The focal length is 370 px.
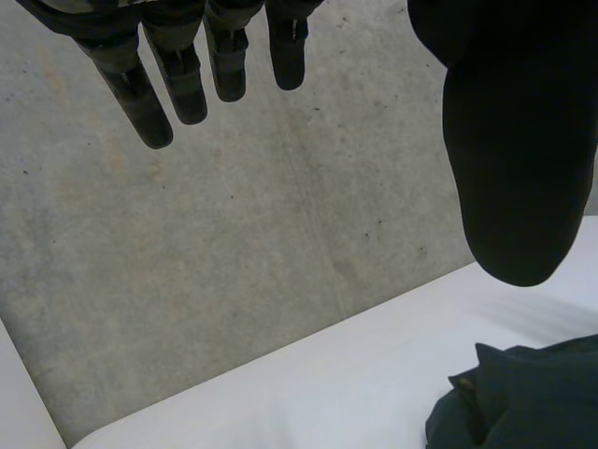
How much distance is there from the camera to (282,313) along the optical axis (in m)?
0.737

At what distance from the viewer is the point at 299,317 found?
746 mm

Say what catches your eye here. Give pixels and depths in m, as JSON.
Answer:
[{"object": "wall", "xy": [233, 263], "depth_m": 0.703}]

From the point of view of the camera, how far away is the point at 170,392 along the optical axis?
0.694 metres

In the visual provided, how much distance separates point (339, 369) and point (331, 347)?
0.067 meters

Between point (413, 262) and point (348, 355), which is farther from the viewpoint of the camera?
point (413, 262)

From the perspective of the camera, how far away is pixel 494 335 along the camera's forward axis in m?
0.610

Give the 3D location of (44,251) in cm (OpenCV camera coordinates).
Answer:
(-43.6, 4.0, 62.1)

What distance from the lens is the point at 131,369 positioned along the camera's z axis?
67.5 cm

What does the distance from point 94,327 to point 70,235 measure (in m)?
0.171

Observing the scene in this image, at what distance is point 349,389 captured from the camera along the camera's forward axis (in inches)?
22.61

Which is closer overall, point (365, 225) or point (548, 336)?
point (548, 336)

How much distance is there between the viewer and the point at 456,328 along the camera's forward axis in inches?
25.39

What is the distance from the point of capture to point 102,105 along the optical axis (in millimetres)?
621

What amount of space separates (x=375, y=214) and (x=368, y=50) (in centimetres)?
32.9

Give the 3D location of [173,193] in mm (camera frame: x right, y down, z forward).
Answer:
(-229, -62, 664)

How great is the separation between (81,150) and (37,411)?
44.8cm

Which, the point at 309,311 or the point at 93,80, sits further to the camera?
the point at 309,311
